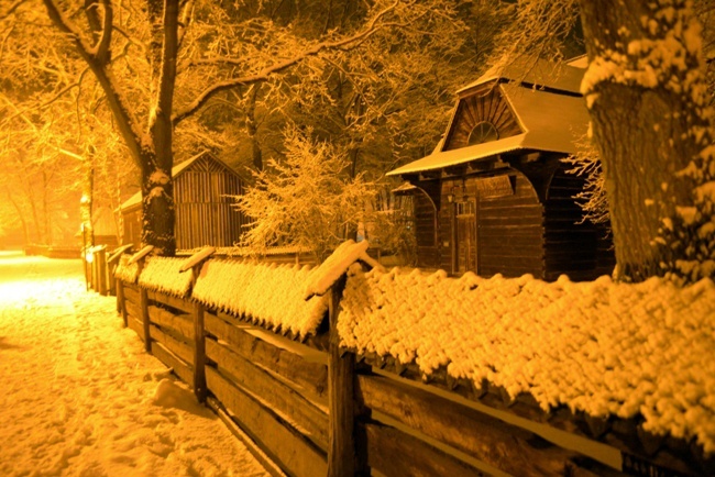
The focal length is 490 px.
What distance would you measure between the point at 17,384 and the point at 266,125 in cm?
2262

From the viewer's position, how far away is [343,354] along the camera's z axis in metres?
3.07

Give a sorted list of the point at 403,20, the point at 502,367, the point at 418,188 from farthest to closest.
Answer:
1. the point at 418,188
2. the point at 403,20
3. the point at 502,367

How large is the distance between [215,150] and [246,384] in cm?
2753

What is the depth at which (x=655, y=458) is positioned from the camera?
1575 mm

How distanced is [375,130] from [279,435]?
2153cm

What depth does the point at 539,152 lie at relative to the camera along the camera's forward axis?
42.0 ft

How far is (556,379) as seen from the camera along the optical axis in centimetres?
175

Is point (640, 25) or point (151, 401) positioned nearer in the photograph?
point (640, 25)

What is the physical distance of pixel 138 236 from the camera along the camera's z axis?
2831cm

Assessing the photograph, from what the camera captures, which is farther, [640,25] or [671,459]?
[640,25]

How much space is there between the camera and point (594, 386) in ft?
5.39

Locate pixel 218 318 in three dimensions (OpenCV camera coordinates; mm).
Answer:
(-1515, 869, 5348)

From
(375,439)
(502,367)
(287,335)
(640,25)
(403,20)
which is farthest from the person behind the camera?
(403,20)

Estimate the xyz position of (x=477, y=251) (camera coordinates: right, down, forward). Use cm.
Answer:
(394, 41, 1608)

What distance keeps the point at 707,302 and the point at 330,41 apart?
1154cm

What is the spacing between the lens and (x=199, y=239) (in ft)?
80.7

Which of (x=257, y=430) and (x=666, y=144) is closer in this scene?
(x=666, y=144)

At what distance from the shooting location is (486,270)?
1593 cm

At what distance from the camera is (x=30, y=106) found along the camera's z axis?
40.2 feet

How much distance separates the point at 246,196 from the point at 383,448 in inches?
658

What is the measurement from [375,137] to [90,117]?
1454cm

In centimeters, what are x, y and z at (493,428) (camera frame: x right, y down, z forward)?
(60, 84, 219)
